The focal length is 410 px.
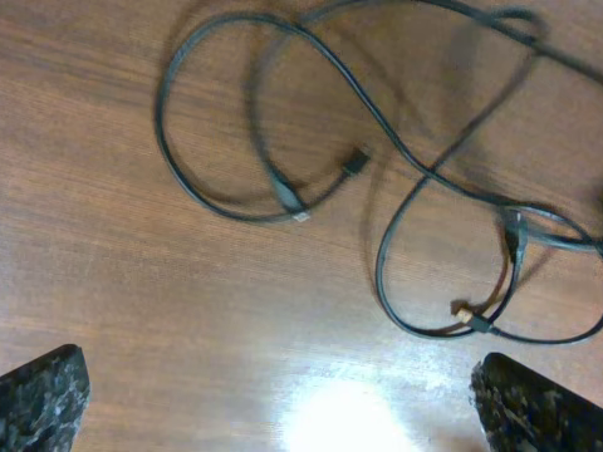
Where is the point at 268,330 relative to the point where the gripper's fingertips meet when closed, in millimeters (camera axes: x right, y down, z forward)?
(-25, 54, 245)

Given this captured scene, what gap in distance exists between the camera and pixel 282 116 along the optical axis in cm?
31.7

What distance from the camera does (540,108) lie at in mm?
383

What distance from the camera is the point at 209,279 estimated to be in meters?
0.32

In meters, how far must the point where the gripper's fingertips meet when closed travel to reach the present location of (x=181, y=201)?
0.23

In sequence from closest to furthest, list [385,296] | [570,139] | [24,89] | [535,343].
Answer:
1. [24,89]
2. [385,296]
3. [570,139]
4. [535,343]

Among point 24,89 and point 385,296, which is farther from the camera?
point 385,296

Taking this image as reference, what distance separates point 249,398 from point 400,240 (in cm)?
18.9

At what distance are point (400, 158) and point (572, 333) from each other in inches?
11.03

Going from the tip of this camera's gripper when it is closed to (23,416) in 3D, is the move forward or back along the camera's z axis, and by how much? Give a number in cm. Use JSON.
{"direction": "back", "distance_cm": 2.5}

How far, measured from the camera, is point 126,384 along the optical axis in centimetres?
31.5

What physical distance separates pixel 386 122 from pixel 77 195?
245mm

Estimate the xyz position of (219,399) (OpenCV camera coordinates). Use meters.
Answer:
(-0.069, 0.145, 0.338)

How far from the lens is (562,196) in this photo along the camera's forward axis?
404mm

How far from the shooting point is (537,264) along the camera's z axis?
1.341 feet

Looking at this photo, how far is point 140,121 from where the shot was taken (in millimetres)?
289

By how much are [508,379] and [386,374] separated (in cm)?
31.3

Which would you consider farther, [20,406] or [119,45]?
[119,45]

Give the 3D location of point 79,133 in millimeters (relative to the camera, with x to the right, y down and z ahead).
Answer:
(-155, -64, 279)

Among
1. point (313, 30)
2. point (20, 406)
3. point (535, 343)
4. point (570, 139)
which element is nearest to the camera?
point (20, 406)

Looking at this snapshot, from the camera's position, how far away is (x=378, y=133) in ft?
1.12

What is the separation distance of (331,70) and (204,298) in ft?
0.68

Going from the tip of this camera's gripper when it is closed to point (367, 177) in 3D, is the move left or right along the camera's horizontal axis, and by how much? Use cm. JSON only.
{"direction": "right", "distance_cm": 5.8}

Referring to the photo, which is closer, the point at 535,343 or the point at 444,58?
the point at 444,58

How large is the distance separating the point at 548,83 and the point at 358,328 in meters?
0.29

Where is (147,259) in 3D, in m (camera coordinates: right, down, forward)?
(-0.116, 0.025, 0.305)

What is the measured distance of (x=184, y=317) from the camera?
0.32 m
